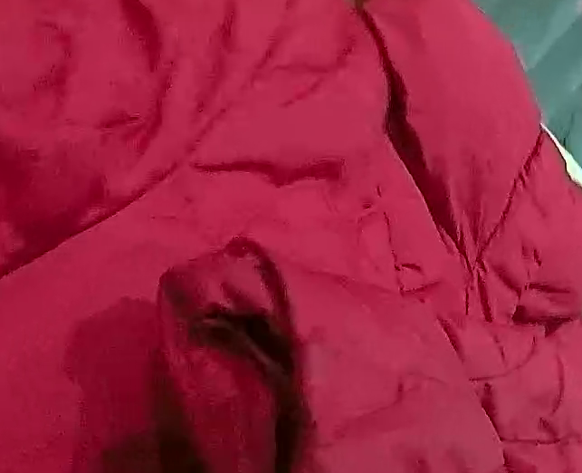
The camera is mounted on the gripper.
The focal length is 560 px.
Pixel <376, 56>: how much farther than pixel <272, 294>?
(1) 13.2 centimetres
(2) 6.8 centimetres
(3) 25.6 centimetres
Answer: (1)
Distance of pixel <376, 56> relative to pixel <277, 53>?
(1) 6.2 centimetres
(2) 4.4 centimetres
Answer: (1)
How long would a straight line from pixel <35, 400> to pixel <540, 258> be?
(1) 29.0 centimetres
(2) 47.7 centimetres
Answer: (1)
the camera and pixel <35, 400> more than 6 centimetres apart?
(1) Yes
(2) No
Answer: (1)
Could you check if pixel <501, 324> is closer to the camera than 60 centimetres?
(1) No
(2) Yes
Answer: (2)
